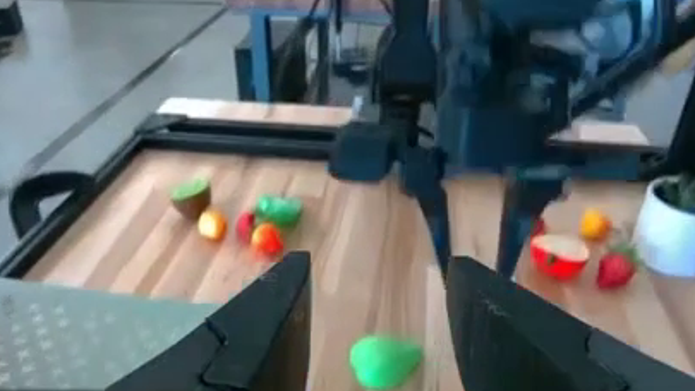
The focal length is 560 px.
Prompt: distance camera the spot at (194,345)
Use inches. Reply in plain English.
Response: The camera sees the spot at (194,345) at a depth of 2.7 inches.

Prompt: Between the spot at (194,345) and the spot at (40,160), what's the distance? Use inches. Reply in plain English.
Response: The distance separating the spot at (194,345) and the spot at (40,160) is roughly 114.4 inches.

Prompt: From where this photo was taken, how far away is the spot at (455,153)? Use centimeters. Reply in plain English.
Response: The distance between the lens and the spot at (455,153) is 30.7 centimeters.

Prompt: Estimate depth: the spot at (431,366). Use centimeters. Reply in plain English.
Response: Along the camera's viewing axis, the spot at (431,366) is 47.0 centimeters out.

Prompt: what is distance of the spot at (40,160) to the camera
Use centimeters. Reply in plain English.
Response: Relative to the camera, the spot at (40,160) sits at a depth of 258.2 centimeters.

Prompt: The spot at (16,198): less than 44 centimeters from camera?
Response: No.

